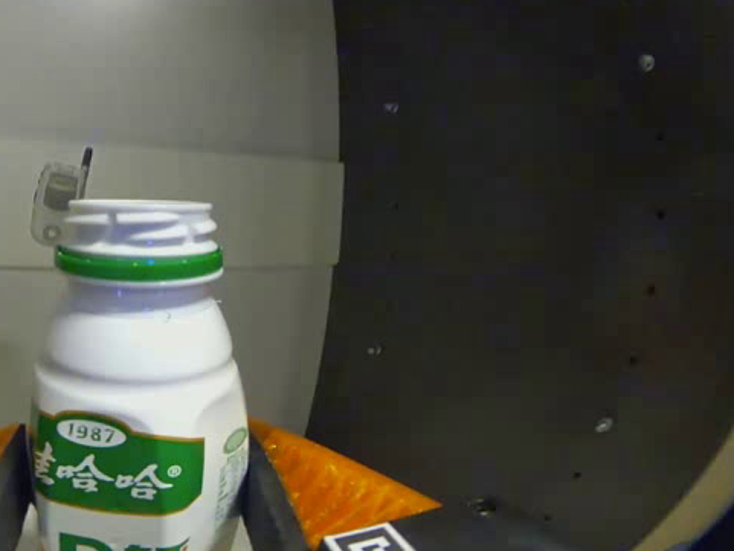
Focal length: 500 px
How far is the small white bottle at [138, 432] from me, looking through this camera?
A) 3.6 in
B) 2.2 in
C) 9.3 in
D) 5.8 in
A)
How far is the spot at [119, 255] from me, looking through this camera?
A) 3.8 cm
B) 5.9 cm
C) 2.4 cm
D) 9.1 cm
D)
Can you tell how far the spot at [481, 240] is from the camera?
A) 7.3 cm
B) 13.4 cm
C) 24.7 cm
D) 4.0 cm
C)
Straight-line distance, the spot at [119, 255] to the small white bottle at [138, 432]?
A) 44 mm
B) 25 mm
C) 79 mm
A)
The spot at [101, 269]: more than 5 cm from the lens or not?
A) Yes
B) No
A)
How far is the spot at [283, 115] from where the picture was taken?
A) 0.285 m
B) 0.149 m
A)
